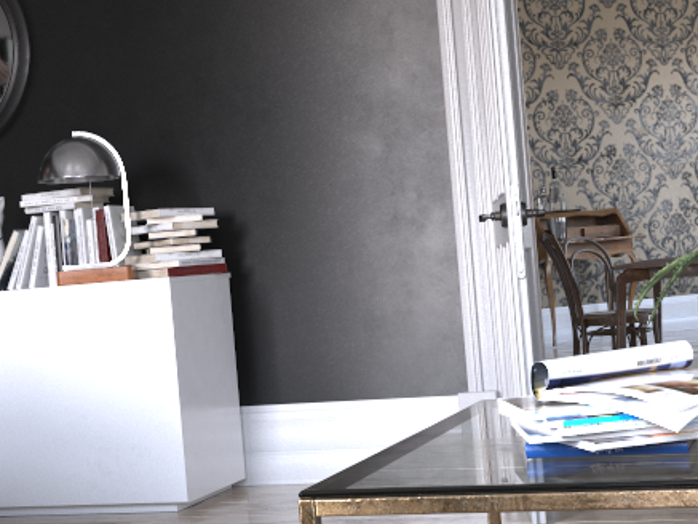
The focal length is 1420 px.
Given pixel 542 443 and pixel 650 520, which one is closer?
pixel 542 443

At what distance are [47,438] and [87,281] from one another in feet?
2.05

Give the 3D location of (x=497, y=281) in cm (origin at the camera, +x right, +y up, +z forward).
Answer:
(58, -8, 552)

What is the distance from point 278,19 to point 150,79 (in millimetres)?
619

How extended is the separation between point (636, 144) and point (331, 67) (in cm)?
829

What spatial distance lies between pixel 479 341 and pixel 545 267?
7012 mm

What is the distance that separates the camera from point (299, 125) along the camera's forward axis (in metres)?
5.77

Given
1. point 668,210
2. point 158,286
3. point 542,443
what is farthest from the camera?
point 668,210

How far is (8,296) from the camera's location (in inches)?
215

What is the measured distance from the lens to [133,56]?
6.01 metres

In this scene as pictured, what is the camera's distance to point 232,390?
572 centimetres

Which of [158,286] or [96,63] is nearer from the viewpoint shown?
[158,286]

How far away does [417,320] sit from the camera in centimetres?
563

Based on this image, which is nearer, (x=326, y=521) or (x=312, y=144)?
(x=326, y=521)

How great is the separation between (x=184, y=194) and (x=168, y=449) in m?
1.19

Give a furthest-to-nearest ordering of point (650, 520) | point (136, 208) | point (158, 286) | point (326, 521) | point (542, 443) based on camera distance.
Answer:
point (136, 208) → point (158, 286) → point (326, 521) → point (650, 520) → point (542, 443)

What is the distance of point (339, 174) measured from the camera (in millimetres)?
5723

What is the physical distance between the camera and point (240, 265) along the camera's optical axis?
5.87m

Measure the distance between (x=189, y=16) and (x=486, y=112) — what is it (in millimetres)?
1371

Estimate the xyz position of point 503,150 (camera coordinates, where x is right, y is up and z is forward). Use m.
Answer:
(0.49, 0.35, 4.45)

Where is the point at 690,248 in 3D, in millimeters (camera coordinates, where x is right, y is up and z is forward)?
(3297, 130, 13646)

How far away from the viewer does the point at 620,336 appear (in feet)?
24.0

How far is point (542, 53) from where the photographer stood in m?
13.3
